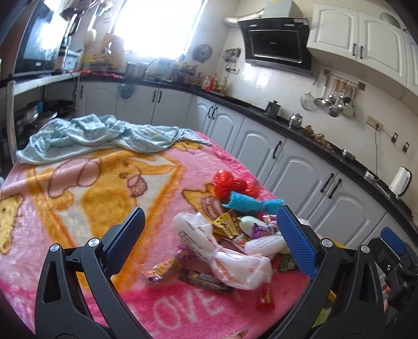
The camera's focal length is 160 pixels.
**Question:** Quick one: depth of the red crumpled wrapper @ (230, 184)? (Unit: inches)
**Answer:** 15.0

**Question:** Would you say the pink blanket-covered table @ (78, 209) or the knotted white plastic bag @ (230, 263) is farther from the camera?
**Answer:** pink blanket-covered table

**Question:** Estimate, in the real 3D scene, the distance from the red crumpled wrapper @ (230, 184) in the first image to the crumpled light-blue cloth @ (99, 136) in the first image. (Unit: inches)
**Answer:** 16.8

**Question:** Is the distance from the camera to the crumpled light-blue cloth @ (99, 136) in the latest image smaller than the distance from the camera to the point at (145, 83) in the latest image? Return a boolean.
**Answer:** true

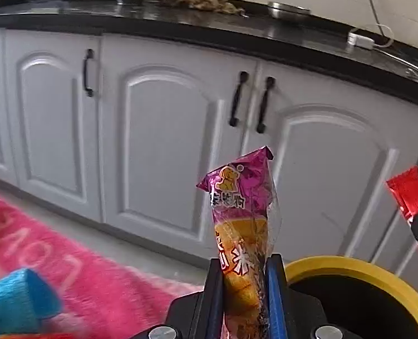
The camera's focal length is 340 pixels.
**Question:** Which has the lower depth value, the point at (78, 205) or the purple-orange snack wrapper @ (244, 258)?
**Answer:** purple-orange snack wrapper @ (244, 258)

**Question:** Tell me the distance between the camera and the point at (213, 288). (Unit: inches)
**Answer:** 3.9

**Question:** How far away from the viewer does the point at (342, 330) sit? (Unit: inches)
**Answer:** 2.9

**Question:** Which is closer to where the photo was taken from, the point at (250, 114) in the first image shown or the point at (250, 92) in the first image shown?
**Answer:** point at (250, 114) in the first image shown

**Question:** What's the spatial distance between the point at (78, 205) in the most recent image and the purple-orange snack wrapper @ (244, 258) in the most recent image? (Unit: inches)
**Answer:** 42.2

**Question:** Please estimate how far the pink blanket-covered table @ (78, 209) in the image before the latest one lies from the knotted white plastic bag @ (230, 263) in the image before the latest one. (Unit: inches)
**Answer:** 11.3

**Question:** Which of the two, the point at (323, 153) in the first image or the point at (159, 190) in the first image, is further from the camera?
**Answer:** point at (323, 153) in the first image

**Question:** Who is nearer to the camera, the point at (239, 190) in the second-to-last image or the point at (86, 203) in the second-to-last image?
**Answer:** point at (86, 203) in the second-to-last image

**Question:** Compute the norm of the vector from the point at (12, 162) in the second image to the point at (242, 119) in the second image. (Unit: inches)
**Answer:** 34.6

